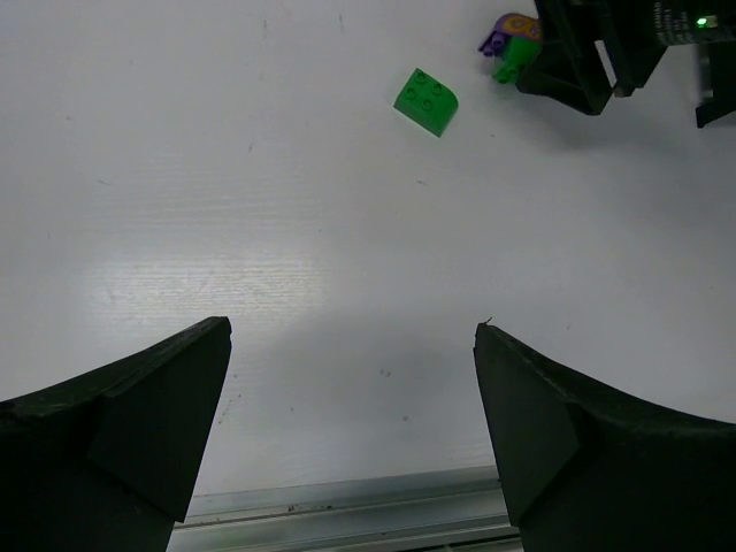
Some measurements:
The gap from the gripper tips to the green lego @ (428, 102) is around 27.5 cm.
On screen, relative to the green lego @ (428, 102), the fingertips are lower.
